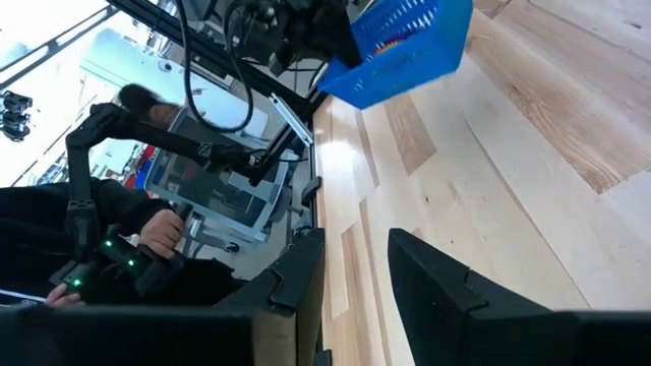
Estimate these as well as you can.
Looking at the spot at pixel 572,106 and the spot at pixel 263,282, the camera sits closer to the spot at pixel 263,282.
Looking through the camera, the spot at pixel 508,207 is about 0.28 m away.
In camera coordinates, the spot at pixel 427,237 has a depth of 0.33 m.
The distance from the camera to the spot at pixel 210,145 is 0.84 m.
The range from the camera to the spot at pixel 630,162 is 0.22 m.
